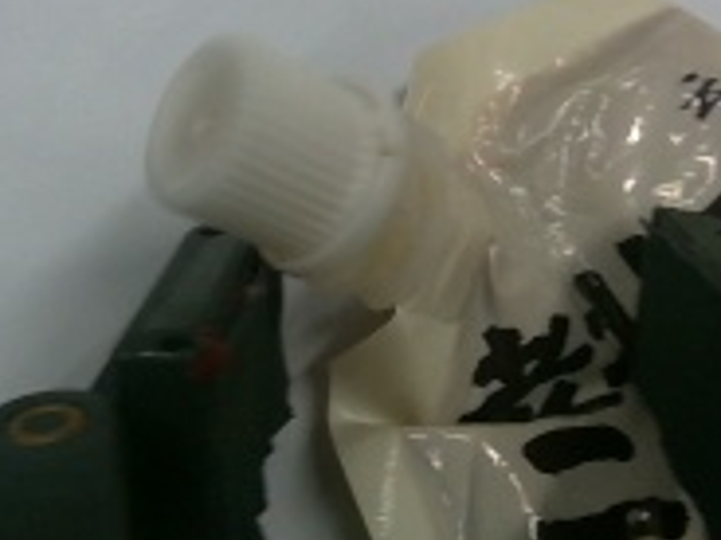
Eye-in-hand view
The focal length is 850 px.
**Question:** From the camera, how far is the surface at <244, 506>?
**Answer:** 7.8 centimeters

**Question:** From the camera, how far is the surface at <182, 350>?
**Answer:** 6.9 centimeters

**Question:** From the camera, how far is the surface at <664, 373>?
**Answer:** 8.3 centimeters

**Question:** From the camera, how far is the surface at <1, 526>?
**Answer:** 5.6 centimeters

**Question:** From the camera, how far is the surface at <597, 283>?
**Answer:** 8.9 centimeters

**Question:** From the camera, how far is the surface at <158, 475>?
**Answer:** 7.0 centimeters

